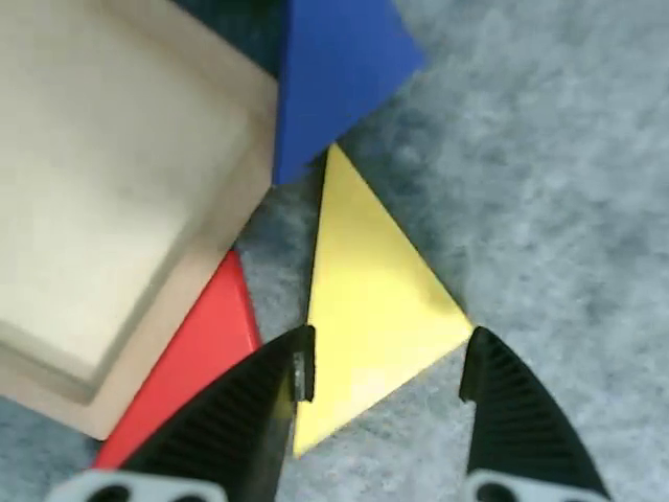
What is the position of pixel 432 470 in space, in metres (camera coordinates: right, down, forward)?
(0.029, 0.075, 0.162)

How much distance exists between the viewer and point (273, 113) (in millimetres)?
116

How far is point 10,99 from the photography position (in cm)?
11.8

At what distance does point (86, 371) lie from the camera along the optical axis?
0.145 metres

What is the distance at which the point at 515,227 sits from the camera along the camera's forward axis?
13.4cm

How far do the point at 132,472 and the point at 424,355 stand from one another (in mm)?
87

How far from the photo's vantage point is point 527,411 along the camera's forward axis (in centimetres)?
9.2

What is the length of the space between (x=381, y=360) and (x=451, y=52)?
0.087m

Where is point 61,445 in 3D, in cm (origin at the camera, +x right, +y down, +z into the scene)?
(-9.6, 6.5, 15.9)

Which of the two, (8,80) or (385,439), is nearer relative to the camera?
(8,80)

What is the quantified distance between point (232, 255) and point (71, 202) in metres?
0.045

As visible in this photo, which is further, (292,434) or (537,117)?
(292,434)

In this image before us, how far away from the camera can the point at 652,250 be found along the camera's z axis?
137 mm

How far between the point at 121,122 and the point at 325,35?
57 millimetres

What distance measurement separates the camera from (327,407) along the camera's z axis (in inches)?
5.83

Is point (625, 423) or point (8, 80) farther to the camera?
point (625, 423)

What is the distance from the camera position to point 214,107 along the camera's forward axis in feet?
0.397

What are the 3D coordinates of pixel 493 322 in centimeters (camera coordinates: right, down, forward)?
(4.5, 2.2, 14.4)

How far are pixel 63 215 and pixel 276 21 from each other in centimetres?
7.8

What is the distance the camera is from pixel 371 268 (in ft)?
0.434

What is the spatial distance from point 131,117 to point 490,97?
0.093 m
